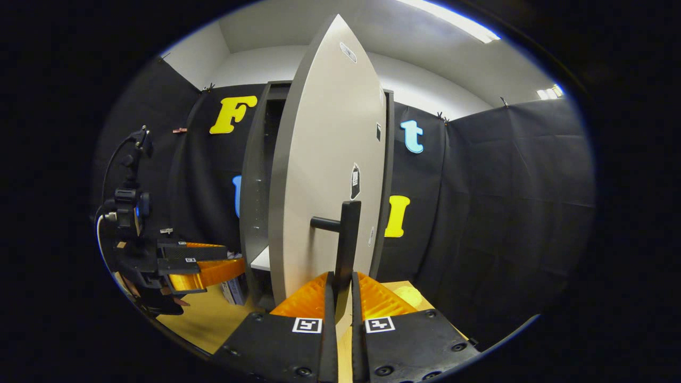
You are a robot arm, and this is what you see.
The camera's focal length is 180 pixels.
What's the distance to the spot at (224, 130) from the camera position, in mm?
765mm

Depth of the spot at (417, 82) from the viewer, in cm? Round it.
106cm

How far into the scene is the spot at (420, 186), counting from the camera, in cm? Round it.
101cm

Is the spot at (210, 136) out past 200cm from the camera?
No

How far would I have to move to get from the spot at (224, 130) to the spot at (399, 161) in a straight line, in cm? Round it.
109cm

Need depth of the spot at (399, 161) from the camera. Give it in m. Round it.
0.98m

